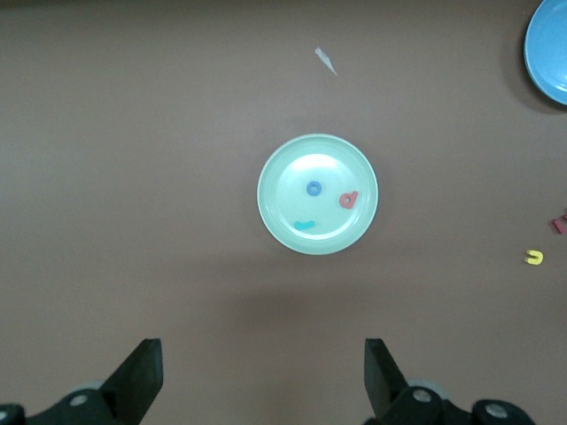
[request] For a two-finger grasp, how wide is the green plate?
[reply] 197 mm
